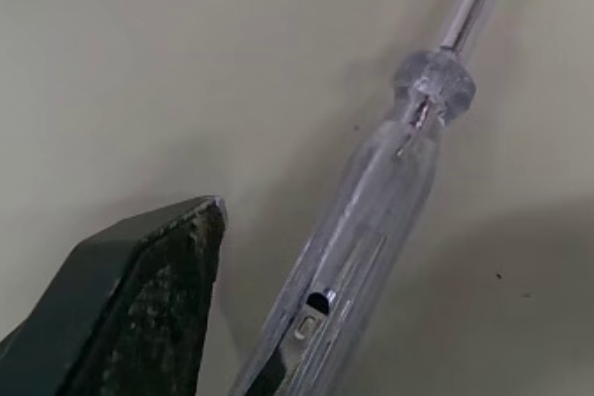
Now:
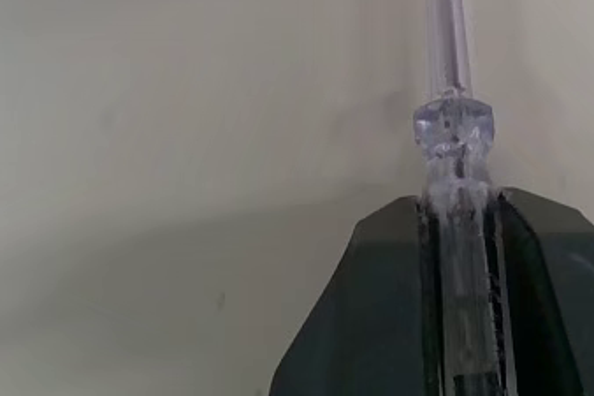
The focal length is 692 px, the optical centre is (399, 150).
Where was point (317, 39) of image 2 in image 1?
[336, 105]
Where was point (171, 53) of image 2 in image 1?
[188, 124]
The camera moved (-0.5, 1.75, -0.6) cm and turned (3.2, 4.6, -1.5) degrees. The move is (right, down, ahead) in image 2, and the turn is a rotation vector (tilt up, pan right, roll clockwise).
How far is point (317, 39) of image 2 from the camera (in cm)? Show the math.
Same point in image 1: (336, 105)
Lens distortion: small
Corrected for the turn = (336, 105) rotated by (-3.2, -4.6, 1.5) degrees = (280, 141)
Parallax in y = 141 − 39 = 102 px
Pixels from centre = 141 − 150 = -9 px
Depth = (focal length × move down − pixels from centre × move ahead) / parallax = (692 × 1.75 − (-9) × (-0.6)) / 102 = (1211 − 5.4) / 102 = 1205.6 / 102 = 11.8 cm
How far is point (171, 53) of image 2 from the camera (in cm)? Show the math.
Same point in image 1: (188, 124)
Lens distortion: small
Corrected for the turn = (188, 124) rotated by (-3.2, -4.6, 1.5) degrees = (126, 156)
Parallax in y = 156 − 53 = 103 px
Pixels from centre = 156 − 150 = 6 px
Depth = (focal length × move down − pixels from centre × move ahead) / parallax = (692 × 1.75 − 6 × (-0.6)) / 103 = (1211 − (-3.6)) / 103 = 1214.6 / 103 = 11.8 cm
